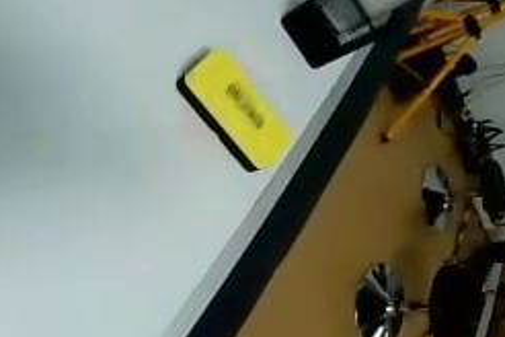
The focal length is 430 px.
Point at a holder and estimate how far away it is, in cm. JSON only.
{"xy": [329, 27], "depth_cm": 44.6}
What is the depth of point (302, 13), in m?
0.46
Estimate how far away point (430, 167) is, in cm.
222.1
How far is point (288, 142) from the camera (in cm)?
39.7
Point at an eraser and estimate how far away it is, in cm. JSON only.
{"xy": [239, 105], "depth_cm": 37.1}
